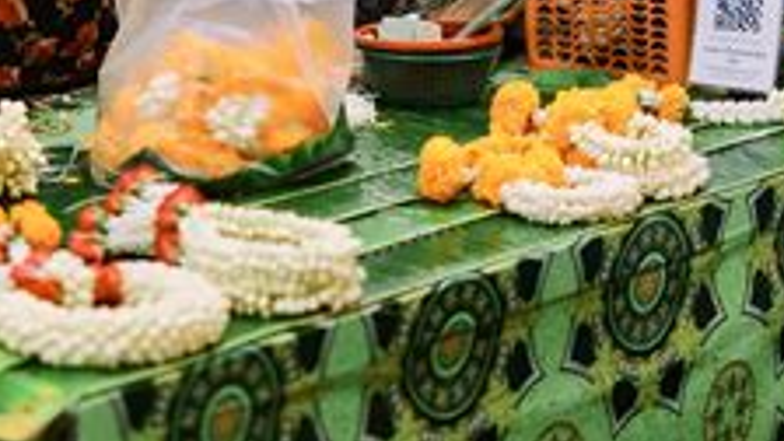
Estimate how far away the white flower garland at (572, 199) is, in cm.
246.1
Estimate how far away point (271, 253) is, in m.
2.15
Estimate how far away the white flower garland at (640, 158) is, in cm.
257.4
